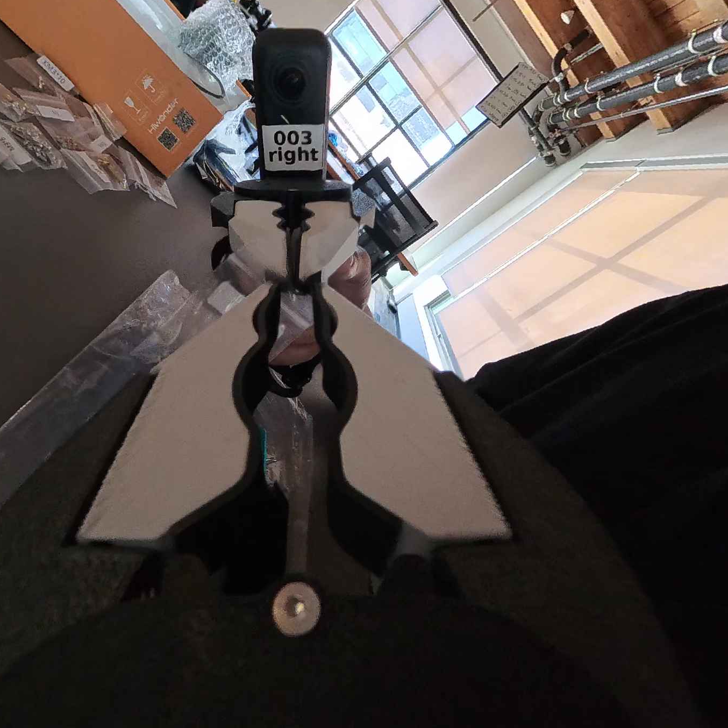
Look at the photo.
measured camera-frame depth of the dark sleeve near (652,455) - 30.2 cm
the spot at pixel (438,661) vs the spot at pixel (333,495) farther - the spot at pixel (333,495)
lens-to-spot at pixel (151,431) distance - 7.6 cm
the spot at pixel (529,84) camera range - 240.8 cm
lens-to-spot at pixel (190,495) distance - 6.7 cm
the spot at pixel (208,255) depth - 39.3 cm
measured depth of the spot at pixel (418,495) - 7.3 cm
